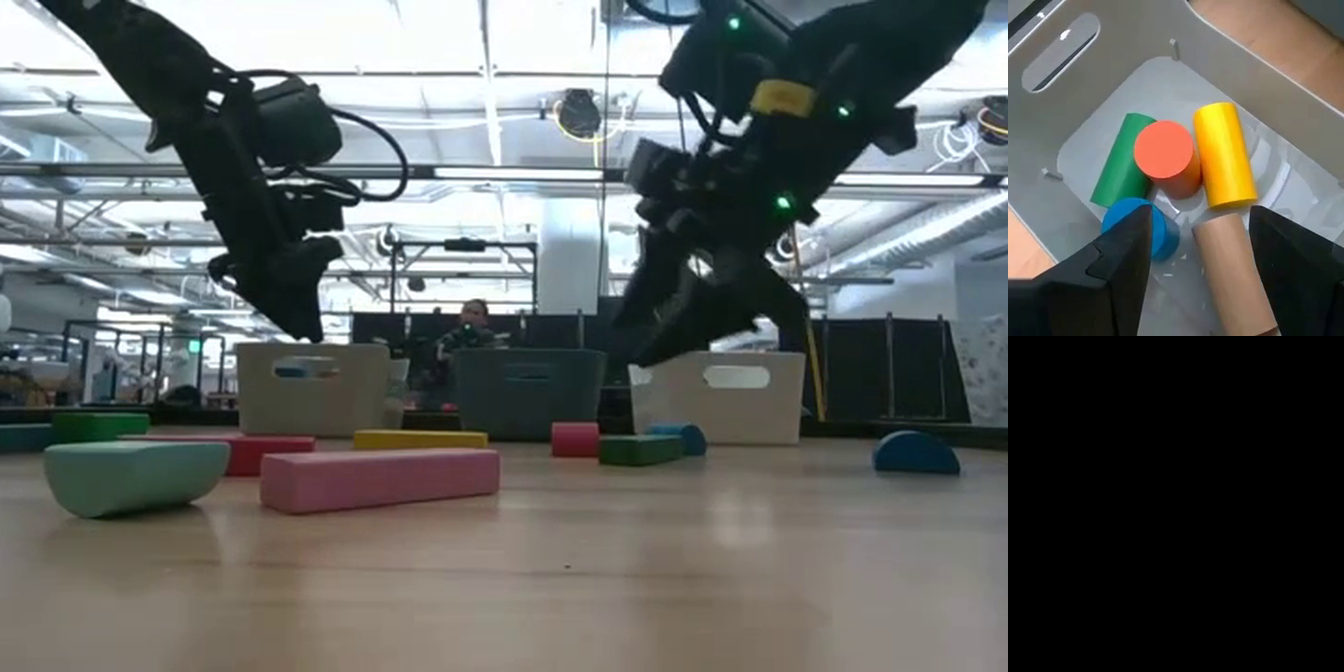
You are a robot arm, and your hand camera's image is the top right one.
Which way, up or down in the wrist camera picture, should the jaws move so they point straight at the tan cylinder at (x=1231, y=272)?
Down.
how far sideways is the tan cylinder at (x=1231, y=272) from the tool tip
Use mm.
Right 20 mm.
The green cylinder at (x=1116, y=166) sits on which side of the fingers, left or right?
Left.
